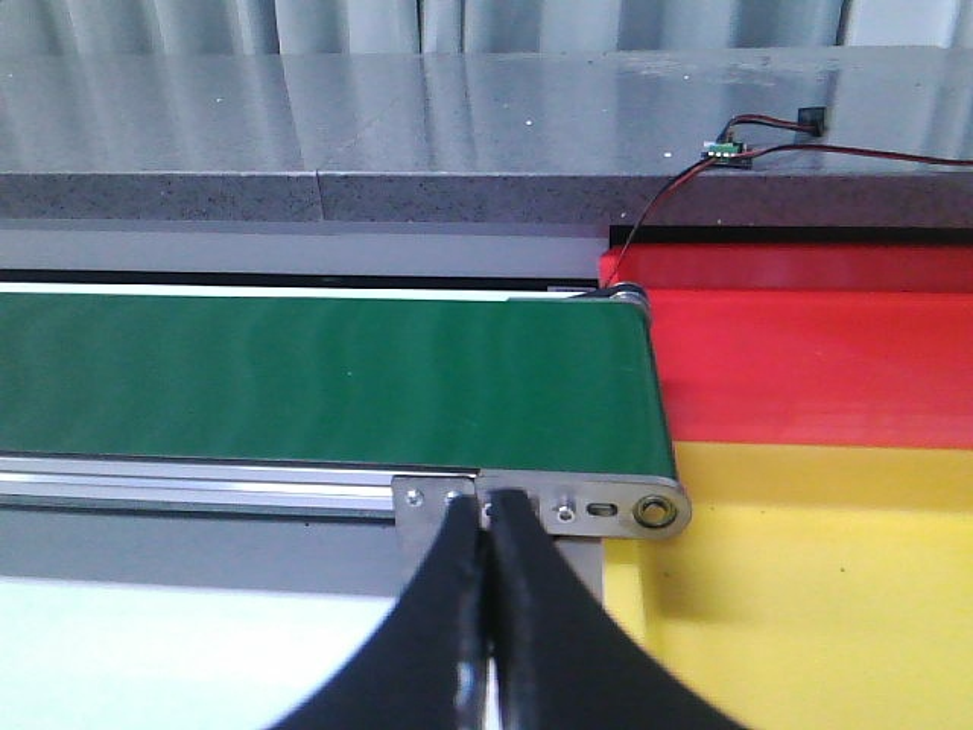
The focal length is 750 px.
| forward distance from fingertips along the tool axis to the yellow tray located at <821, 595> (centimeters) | 16.3 |
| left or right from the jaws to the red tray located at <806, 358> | right |
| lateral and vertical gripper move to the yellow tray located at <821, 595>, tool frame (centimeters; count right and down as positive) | +13.8, +13.7 |
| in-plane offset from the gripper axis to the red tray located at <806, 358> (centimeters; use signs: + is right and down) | +20.2, +10.4 |
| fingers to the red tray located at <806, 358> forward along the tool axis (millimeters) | 353 |
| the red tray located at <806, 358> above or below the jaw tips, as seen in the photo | above |
